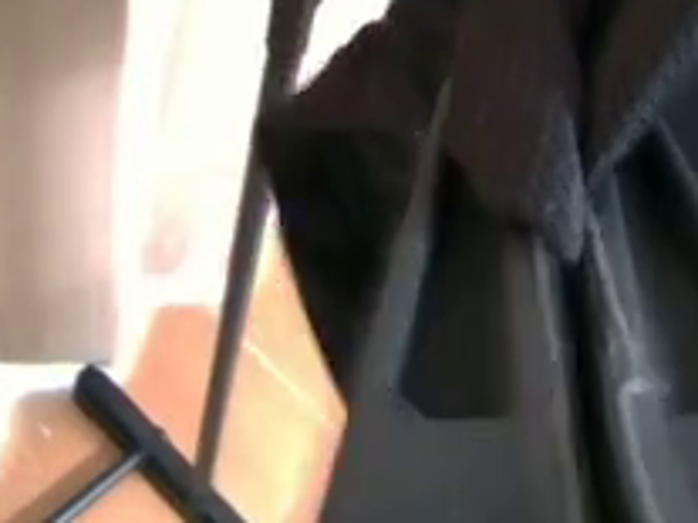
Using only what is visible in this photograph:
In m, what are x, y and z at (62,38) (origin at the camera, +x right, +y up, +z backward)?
(-0.209, 0.166, -0.819)

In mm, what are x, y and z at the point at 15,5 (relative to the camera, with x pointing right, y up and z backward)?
(-230, 180, -771)

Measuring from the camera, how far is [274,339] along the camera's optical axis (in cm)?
141.1

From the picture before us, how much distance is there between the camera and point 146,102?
989 mm

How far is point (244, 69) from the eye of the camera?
1052 mm

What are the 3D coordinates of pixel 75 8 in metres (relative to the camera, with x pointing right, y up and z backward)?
(-0.194, 0.183, -0.794)

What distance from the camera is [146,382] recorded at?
1.35 m

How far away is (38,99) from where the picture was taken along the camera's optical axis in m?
0.87

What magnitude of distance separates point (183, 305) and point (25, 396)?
0.22 meters

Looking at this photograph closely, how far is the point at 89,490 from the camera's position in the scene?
1271 millimetres

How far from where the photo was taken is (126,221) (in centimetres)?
109.2

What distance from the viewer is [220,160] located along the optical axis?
118.7 cm

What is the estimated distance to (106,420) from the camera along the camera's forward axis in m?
1.31
